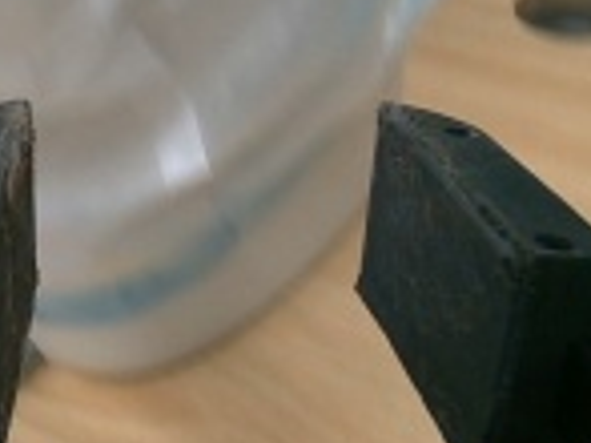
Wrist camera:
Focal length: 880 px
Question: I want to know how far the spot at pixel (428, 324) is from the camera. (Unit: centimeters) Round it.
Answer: 10

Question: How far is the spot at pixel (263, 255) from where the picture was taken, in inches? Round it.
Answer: 11

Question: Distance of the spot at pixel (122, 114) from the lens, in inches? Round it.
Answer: 8

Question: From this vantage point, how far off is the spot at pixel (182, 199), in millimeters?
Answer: 211

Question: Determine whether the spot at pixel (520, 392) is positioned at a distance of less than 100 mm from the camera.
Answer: Yes

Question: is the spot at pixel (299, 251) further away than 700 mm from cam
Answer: No

